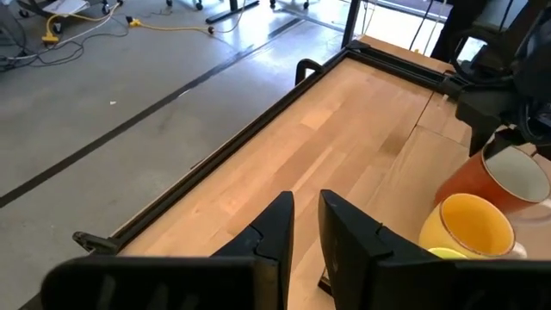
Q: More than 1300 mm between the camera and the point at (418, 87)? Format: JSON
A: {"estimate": false}
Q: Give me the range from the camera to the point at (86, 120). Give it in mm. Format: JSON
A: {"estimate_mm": 1785}
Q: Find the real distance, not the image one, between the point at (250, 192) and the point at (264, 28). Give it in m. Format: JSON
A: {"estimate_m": 2.541}
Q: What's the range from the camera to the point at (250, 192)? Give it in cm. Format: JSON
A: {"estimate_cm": 53.4}
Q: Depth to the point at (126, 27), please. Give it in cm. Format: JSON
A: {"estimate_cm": 256.0}
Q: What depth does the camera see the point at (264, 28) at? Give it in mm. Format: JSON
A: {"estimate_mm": 2703}
